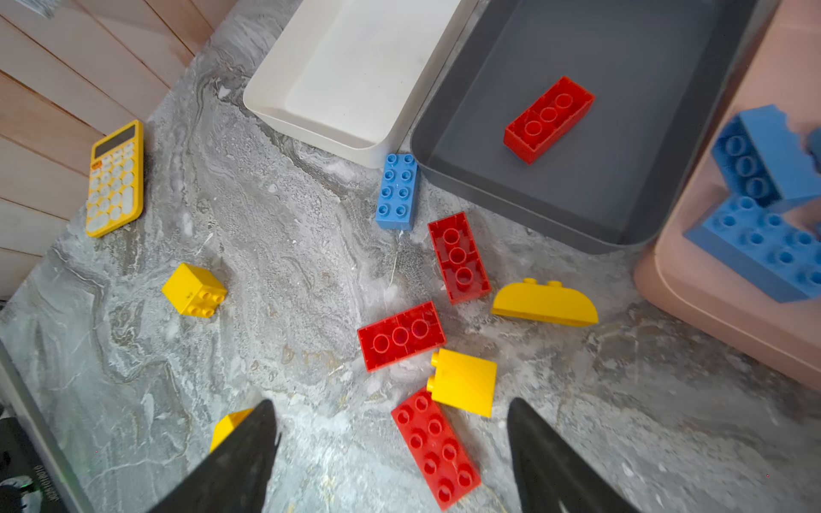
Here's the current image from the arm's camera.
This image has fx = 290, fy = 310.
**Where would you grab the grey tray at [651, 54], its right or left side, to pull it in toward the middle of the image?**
left

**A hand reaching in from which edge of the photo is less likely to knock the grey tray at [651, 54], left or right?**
left

